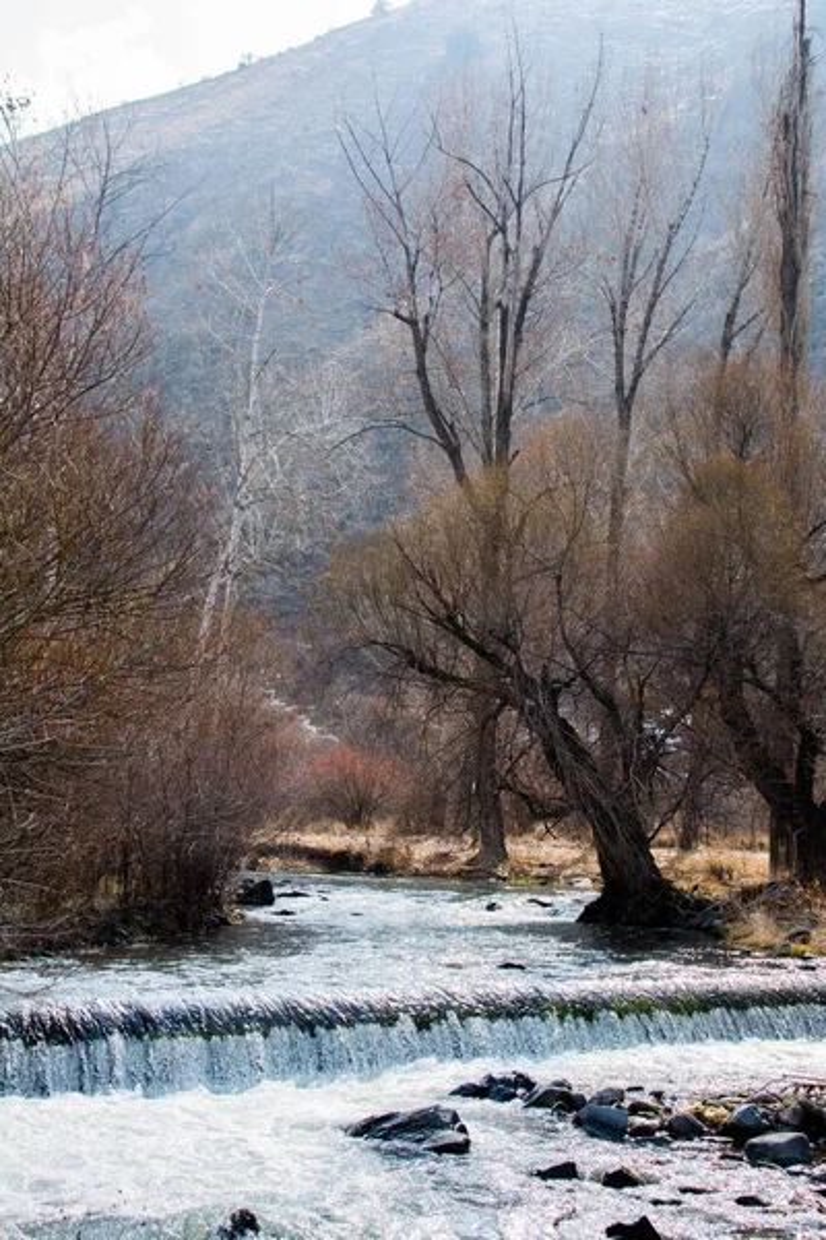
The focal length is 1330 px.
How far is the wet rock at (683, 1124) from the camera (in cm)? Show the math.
Opposite edges: (665, 1126), (704, 1126)
Actual size ~ 23.3 cm
Size in the image = 704 - 665 = 39 px
Depth = focal length * actual size / size in the image = 1330 * 23.3 / 39 = 794.6 cm
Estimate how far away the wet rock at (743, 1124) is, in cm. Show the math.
Opposite edges: (726, 1136), (764, 1111)
Actual size ~ 27.4 cm
Size in the image = sqrt((764 - 726)**2 + (1136 - 1111)**2) = 45 px
Depth = focal length * actual size / size in the image = 1330 * 27.4 / 45 = 809.8 cm
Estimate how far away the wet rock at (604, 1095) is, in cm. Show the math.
Opposite edges: (590, 1096), (624, 1100)
Actual size ~ 22.1 cm
Size in the image = sqrt((624 - 590)**2 + (1100 - 1096)**2) = 34 px
Depth = focal length * actual size / size in the image = 1330 * 22.1 / 34 = 864.5 cm
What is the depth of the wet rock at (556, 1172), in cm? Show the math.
Opposite edges: (532, 1174), (579, 1172)
Actual size ~ 25.7 cm
Size in the image = sqrt((579 - 532)**2 + (1174 - 1172)**2) = 47 px
Depth = focal length * actual size / size in the image = 1330 * 25.7 / 47 = 727.3 cm
